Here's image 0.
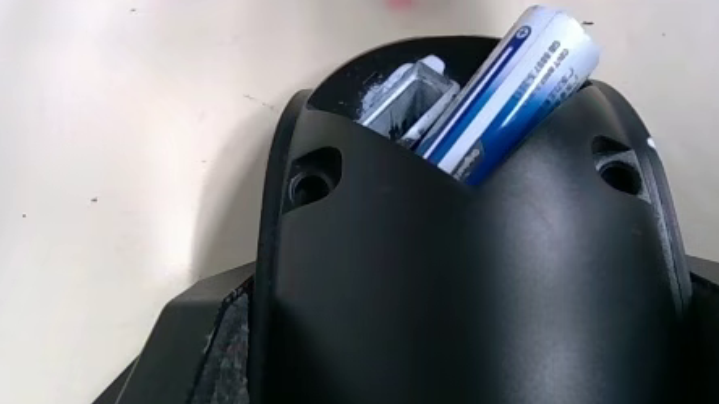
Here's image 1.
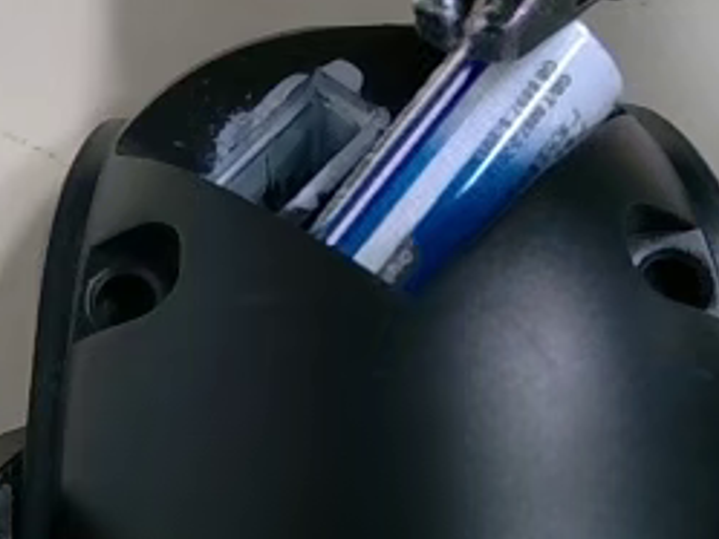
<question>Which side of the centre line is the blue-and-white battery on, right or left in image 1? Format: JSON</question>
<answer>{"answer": "right"}</answer>
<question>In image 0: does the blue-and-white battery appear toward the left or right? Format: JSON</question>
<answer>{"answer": "right"}</answer>
